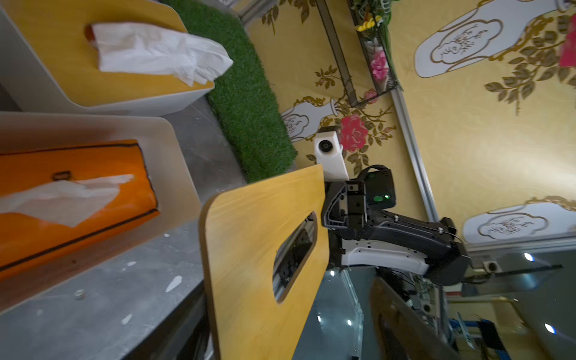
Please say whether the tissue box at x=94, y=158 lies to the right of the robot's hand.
no
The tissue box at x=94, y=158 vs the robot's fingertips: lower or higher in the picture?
higher
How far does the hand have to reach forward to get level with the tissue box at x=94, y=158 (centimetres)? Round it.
12 cm
